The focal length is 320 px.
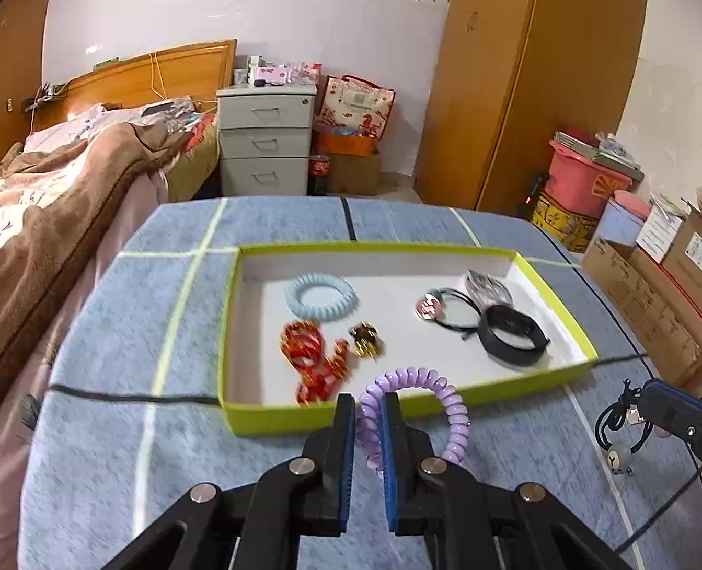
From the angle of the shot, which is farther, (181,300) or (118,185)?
(118,185)

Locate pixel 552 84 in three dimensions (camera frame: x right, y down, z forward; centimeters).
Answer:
(66.2, -71.1, 77.8)

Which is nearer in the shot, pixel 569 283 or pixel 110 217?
pixel 569 283

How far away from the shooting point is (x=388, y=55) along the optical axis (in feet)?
4.522

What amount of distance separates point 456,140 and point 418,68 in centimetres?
59.6

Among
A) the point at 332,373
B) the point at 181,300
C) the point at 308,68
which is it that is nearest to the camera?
the point at 332,373

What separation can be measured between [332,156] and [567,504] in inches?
62.45

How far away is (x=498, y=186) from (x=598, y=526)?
3.686 ft

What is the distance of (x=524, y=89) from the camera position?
80.7cm

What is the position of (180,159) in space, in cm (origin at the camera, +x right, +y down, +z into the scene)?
(-56.9, -43.5, 91.4)

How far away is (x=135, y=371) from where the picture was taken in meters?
0.181

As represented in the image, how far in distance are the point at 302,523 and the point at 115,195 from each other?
0.710m

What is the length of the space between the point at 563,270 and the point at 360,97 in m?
1.392

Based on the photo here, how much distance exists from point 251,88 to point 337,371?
1.288 metres

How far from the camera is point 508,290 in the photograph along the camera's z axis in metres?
0.307

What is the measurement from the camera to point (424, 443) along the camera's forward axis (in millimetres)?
85

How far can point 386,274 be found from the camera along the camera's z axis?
11.56 inches

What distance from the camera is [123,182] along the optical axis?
0.543 metres

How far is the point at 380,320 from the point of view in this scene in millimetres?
249

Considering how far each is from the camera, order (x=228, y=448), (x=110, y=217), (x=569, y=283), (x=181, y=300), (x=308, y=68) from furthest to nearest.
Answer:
1. (x=308, y=68)
2. (x=110, y=217)
3. (x=569, y=283)
4. (x=181, y=300)
5. (x=228, y=448)

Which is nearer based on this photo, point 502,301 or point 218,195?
point 502,301

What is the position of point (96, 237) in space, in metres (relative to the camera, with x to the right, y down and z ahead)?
(-0.476, -0.104, 0.461)

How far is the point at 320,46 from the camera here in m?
1.323
